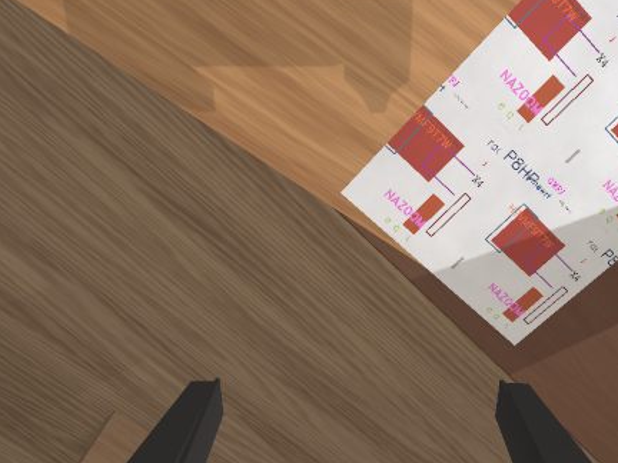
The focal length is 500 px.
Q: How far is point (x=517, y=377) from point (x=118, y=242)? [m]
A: About 1.20 m
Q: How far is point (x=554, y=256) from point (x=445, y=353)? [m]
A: About 1.12 m
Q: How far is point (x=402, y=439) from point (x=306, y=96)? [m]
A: About 1.45 m
